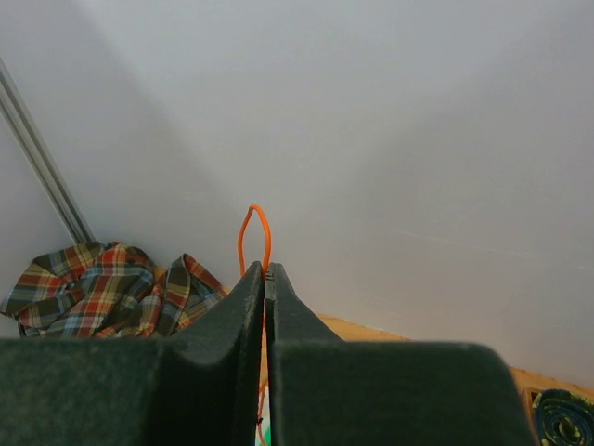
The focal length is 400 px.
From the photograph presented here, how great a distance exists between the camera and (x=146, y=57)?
54.0 cm

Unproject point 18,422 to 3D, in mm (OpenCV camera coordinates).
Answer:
(-21, 15, 30)

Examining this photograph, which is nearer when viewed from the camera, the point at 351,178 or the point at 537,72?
the point at 537,72

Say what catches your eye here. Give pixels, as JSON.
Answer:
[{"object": "lone orange cable", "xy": [255, 207]}]

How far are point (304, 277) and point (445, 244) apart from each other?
253mm

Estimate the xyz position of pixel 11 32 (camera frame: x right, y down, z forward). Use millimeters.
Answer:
(-447, -298, 603)

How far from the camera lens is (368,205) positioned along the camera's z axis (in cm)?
55.8

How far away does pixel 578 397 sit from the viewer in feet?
1.78

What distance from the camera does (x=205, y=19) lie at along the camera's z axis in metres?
0.48

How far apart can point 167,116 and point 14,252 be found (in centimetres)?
45.4

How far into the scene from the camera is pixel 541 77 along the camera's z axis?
1.269 feet

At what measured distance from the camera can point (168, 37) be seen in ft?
1.67

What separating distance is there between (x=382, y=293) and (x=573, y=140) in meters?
0.34

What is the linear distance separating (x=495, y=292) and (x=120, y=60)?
24.65 inches

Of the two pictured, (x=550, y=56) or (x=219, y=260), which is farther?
(x=219, y=260)

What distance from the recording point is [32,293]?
0.76m

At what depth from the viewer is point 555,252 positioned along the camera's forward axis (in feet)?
1.63

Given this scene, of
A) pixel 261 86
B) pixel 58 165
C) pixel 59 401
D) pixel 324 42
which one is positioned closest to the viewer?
pixel 59 401
